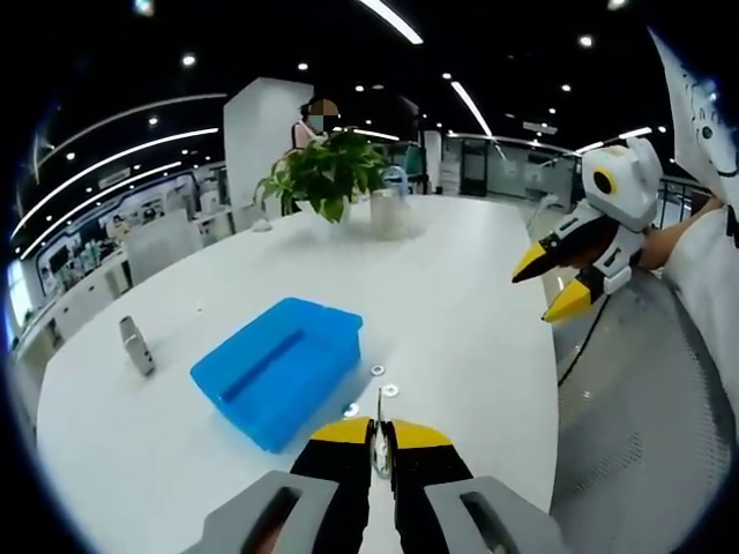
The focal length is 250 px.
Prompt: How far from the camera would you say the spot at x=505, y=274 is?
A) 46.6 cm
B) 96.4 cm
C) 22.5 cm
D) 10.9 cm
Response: A) 46.6 cm

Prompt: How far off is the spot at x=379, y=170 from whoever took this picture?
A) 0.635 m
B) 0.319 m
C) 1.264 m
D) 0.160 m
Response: A) 0.635 m

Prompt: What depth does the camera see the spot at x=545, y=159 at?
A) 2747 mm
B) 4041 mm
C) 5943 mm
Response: B) 4041 mm

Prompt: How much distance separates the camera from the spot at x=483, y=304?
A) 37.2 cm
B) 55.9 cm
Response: A) 37.2 cm

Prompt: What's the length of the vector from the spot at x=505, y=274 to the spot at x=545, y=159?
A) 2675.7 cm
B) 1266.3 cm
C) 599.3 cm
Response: C) 599.3 cm

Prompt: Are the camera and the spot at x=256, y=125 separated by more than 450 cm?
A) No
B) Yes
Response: A) No

